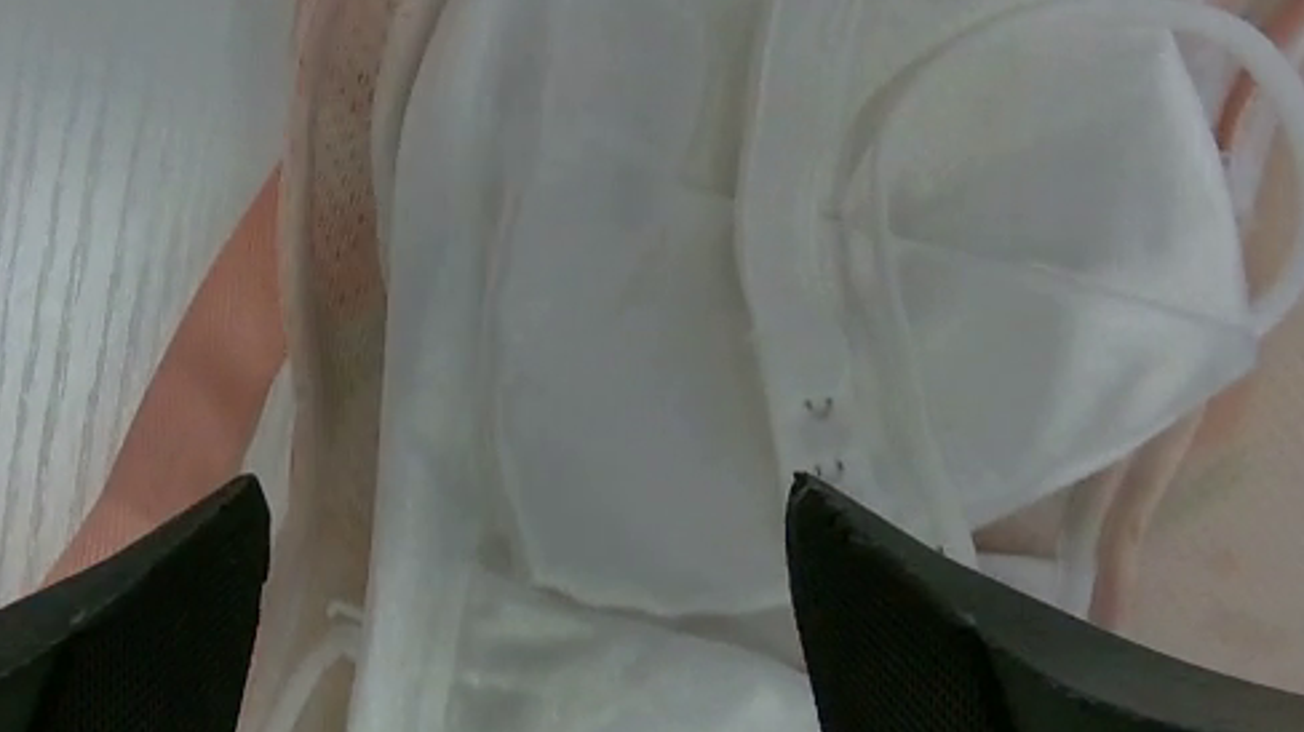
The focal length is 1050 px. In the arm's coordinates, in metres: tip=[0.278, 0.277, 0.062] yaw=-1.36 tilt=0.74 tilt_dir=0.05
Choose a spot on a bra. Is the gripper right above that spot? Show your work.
Bra: at (738, 287)
Where the gripper would land: (495, 450)
Gap right in the picture ≈ 0.043 m
Gap up in the picture ≈ 0.028 m
Picture right, in the arm's axes = (cos(yaw), sin(yaw)) = (cos(-1.36), sin(-1.36)) = (0.209, -0.978)
Picture up, in the arm's axes = (-sin(yaw), cos(yaw)) = (0.978, 0.209)
Move = gap right · picture right + gap up · picture up = 0.043 · (0.209, -0.978) + 0.028 · (0.978, 0.209) = (0.036, -0.036) m
Goal = tip + move = (0.278, 0.277) + (0.036, -0.036) = (0.314, 0.241) m
Distance to move = √(0.036² + (-0.036)²) = 0.051 m
Lined up (within 0.02 m)? 0.051 ≥ 0.02, so no
